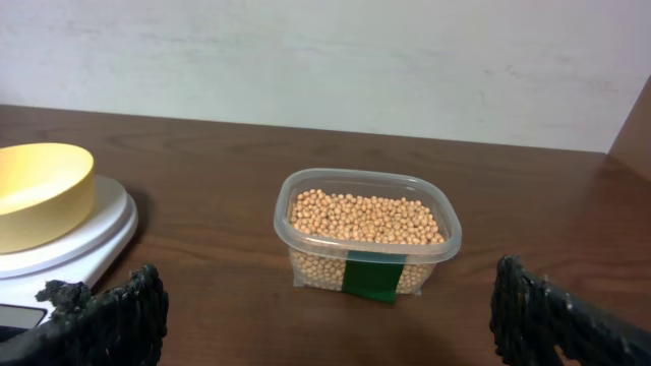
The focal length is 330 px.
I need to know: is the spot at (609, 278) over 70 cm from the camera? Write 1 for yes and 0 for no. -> 0
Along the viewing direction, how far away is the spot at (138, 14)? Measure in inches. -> 20.2 in from the camera.
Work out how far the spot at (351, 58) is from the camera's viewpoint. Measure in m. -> It's roughly 0.549 m from the lens.
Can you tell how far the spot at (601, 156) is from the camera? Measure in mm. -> Around 600 mm.
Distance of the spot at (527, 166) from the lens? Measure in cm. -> Roughly 54.1 cm.
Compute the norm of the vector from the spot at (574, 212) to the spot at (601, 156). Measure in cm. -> ~26.3 cm
